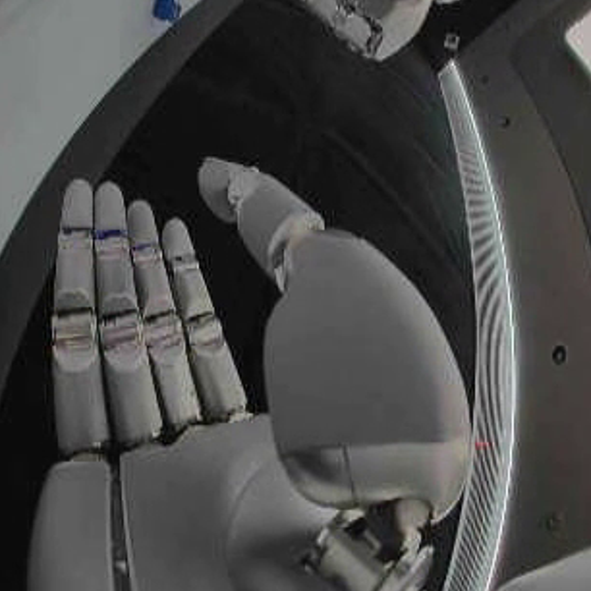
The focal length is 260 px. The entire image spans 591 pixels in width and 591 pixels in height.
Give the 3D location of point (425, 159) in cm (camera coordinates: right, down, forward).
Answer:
(82.1, -64.2, 142.1)

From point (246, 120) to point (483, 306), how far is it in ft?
5.297

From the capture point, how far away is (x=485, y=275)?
1505mm

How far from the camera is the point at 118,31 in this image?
0.125 m

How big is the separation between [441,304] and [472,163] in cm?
128.0

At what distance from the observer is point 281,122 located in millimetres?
820

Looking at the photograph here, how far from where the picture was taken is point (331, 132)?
95.1 centimetres

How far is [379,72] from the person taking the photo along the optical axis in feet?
4.426

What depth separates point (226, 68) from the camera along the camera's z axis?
0.739 m

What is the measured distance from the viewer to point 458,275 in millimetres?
1380

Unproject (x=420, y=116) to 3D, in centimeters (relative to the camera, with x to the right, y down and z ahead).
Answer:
(90.1, -95.8, 154.7)

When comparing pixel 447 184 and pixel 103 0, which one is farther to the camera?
pixel 447 184

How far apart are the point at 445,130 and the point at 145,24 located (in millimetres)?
2355

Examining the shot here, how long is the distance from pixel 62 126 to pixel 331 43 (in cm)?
144.7

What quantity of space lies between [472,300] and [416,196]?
68.2 centimetres

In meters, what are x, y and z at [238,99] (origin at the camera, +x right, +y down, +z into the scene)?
(-0.175, -0.517, 0.743)

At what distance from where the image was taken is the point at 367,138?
1088mm

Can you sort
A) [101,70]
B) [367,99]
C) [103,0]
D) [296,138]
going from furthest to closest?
[367,99]
[296,138]
[101,70]
[103,0]

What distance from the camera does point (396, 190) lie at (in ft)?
3.730

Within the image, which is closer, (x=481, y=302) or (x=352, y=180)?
(x=352, y=180)

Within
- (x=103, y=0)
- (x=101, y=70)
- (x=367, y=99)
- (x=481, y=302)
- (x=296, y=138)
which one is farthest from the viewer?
(x=481, y=302)

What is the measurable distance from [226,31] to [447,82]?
2.470 meters
